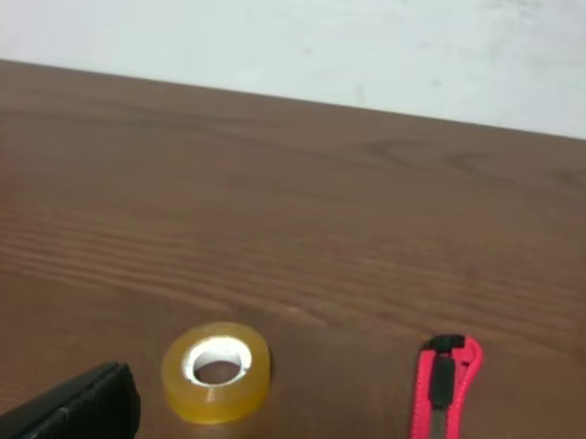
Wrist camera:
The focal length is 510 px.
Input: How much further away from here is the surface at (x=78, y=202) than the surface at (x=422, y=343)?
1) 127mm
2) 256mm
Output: 1) 127mm
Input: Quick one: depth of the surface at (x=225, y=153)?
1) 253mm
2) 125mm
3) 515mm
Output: 3) 515mm
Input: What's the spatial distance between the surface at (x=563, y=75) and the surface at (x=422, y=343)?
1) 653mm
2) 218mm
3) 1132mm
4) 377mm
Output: 4) 377mm
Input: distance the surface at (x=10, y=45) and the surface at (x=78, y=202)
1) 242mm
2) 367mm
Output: 2) 367mm
